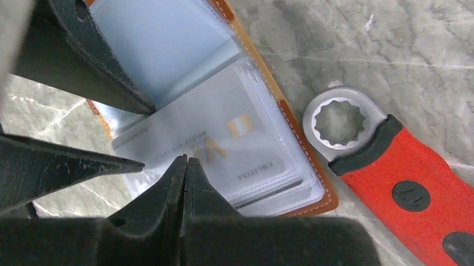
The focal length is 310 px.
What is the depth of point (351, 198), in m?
0.149
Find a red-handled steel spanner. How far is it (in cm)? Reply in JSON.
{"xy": [443, 218], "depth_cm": 12.2}
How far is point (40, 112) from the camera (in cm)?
21.1
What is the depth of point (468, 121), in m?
0.125
